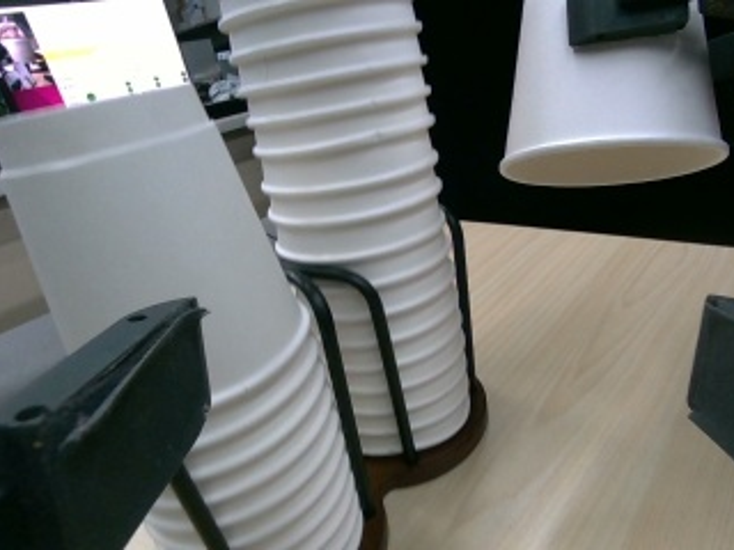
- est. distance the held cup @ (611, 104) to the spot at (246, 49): 13.9 cm.
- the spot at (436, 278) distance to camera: 24.0 cm.
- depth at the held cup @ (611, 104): 16.5 cm.
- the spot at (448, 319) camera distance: 25.3 cm.
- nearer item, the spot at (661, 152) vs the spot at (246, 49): The spot at (661, 152).
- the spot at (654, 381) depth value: 29.3 cm.
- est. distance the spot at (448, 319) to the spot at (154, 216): 15.1 cm.
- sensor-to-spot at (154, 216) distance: 15.0 cm.
